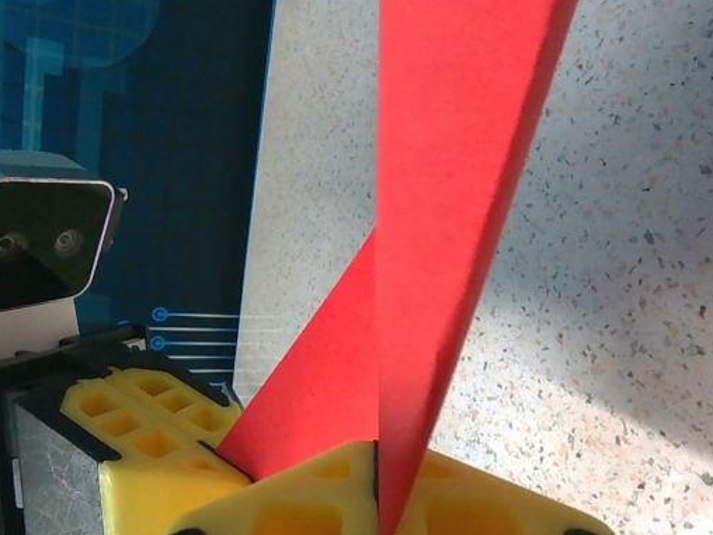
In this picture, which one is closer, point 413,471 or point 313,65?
point 413,471

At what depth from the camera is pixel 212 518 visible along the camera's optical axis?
0.066 metres

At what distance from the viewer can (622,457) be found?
18.0cm

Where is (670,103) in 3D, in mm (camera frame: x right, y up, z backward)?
(101, 53, -172)

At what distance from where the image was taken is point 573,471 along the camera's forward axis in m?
0.198

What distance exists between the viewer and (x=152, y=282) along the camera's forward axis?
0.654 meters

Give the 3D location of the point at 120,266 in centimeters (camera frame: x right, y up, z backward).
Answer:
(-27.1, 0.2, -63.9)

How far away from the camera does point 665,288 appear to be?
0.556 ft

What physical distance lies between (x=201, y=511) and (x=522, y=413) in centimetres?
18.2

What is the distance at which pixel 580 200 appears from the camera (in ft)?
0.668

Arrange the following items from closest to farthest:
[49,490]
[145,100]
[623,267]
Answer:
[49,490], [623,267], [145,100]

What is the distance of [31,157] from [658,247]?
0.197 m

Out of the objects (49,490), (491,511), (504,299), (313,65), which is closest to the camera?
(491,511)

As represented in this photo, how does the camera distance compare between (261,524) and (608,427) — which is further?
(608,427)

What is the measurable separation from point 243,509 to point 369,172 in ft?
1.043

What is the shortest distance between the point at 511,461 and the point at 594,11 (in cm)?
18.2

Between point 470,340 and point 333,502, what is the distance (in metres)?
0.197

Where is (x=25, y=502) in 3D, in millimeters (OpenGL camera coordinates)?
(-90, -64, -152)

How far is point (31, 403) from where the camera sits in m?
0.151

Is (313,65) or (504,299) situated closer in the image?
(504,299)

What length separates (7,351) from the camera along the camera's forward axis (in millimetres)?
180

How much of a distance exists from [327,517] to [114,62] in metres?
0.648

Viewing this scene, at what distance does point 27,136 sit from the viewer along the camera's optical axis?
59.0 cm
